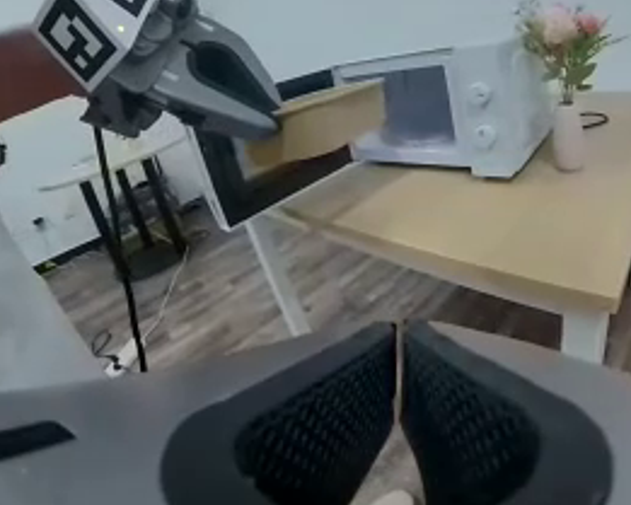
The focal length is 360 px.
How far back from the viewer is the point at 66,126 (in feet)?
8.679

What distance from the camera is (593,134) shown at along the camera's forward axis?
630 mm

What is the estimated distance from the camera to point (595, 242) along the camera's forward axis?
37.6 cm

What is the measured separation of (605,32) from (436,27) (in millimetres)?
686

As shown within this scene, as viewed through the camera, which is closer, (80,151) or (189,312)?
(189,312)

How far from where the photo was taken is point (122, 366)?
1.584 m

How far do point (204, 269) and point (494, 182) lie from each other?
198.2 cm

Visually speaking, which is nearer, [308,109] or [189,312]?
[308,109]

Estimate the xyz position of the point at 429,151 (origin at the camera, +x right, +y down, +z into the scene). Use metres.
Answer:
(0.230, -0.202, 0.700)

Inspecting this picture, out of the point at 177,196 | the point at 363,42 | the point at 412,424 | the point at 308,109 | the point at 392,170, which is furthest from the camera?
the point at 177,196

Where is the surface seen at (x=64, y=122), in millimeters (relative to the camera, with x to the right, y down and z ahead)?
(-2047, -888, 2624)

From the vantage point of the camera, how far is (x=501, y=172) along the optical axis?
0.566 meters

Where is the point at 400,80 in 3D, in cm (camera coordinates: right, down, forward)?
(17.9, -37.3, 72.4)

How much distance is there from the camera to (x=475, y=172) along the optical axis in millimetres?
608

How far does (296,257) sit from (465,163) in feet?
5.115

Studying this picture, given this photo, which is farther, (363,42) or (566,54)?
(363,42)

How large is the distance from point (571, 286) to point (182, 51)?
0.437 meters

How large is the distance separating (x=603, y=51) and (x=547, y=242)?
936 millimetres

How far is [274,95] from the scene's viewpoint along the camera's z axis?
0.287 m

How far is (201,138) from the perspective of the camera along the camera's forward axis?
2.097ft

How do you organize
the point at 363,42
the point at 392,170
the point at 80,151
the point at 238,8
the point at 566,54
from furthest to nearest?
the point at 80,151 > the point at 238,8 > the point at 363,42 > the point at 392,170 > the point at 566,54

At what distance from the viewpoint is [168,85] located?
9.60 inches

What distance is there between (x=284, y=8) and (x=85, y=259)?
2426 millimetres
